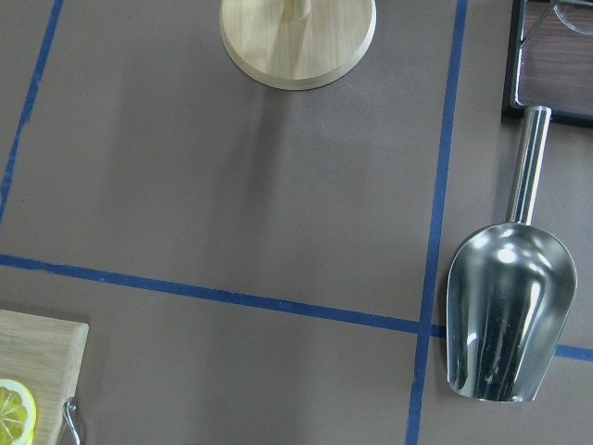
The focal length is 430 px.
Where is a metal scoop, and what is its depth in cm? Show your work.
Location: (504, 311)
Edge pixels: (466, 239), (576, 275)
Size in the image = sqrt((576 - 466)**2 + (275 - 239)**2) = 116 px
True size ~ 8.7 cm
Depth = focal length * true size / size in the image = 430 * 8.7 / 116 = 32.2 cm
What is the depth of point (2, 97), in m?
0.420
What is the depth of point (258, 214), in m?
0.392
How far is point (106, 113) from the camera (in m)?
0.413
